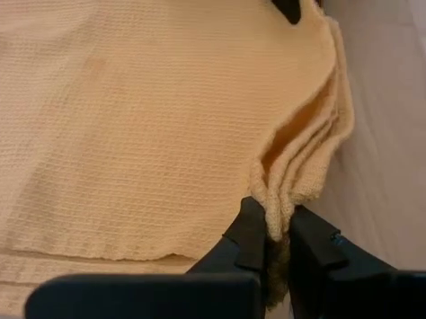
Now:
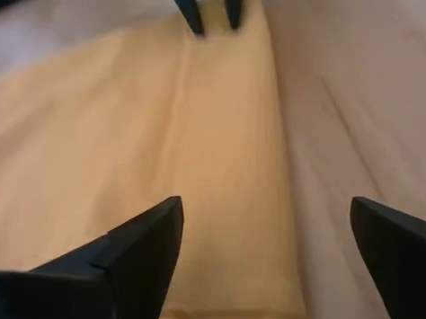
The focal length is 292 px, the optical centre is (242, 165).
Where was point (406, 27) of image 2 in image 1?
[412, 13]
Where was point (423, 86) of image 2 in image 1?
[403, 63]
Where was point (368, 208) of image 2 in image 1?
on the gripper
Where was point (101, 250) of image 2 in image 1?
on the gripper
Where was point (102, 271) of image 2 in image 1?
on the gripper
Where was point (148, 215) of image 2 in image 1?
on the gripper
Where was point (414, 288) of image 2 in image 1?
on the gripper
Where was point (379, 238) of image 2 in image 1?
on the gripper
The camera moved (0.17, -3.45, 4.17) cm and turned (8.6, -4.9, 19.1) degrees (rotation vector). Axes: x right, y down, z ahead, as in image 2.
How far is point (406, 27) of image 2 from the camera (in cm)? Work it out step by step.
In image 1: (412, 13)
Lens distortion: small
Without the rotation = (412, 13) rotated by (-8.6, 4.9, -19.1) degrees = (380, 11)
Disparity in x = 380 - 406 = -26 px
Pixels from centre = 380 - 242 = 138 px
Depth = (focal length * move right - pixels from centre * move ahead) / disparity = (292 * 0.17 - 138 * 4.17) / (-26) = (49.64 - 575.46) / (-26) = -525.82 / (-26) = 20.2 cm
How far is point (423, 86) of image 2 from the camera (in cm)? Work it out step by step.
In image 1: (403, 63)
Lens distortion: small
Without the rotation = (403, 63) rotated by (-8.6, 4.9, -19.1) degrees = (391, 56)
Disparity in x = 391 - 423 = -32 px
Pixels from centre = 391 - 242 = 149 px
Depth = (focal length * move right - pixels from centre * move ahead) / disparity = (292 * 0.17 - 149 * 4.17) / (-32) = (49.64 - 621.33) / (-32) = -571.69 / (-32) = 17.9 cm
